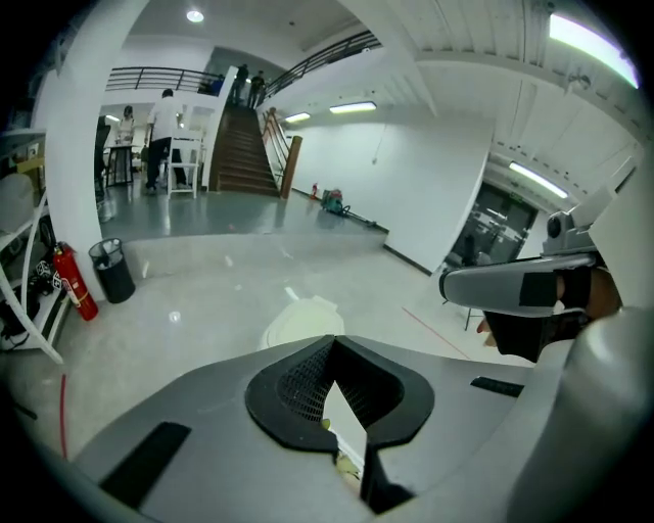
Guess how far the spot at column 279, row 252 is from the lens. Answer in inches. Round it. Roughly 56 inches.
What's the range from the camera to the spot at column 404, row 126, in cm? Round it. Roughly 218 centimeters.
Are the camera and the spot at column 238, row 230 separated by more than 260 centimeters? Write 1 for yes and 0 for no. 0
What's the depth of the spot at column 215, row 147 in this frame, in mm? Roughly 1750 millimeters.
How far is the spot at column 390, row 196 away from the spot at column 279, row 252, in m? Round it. Roughly 2.32 meters.
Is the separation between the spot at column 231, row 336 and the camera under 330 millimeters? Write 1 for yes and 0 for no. 0
